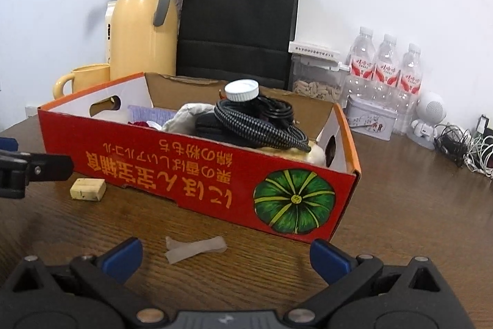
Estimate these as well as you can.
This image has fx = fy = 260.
If you ran a tape measure from the lens to each object, which of the white ribbed plastic bottle cap at (239, 91) or the yellow thermos jug at (144, 20) would give the larger reading?
Answer:
the yellow thermos jug
If the yellow thermos jug at (144, 20) were nudged slightly leftward in the image, would it get farther sideways from the white ribbed plastic bottle cap at (239, 91)?
Answer:
yes
Nudge the white ribbed plastic bottle cap at (239, 91) a little rightward in the picture: are the yellow thermos jug at (144, 20) and the white ribbed plastic bottle cap at (239, 91) then further apart or closer together?
Answer:
further apart
Does the yellow thermos jug at (144, 20) miss out on being the less distant of it and the white ribbed plastic bottle cap at (239, 91) from the lens?
Answer:
yes
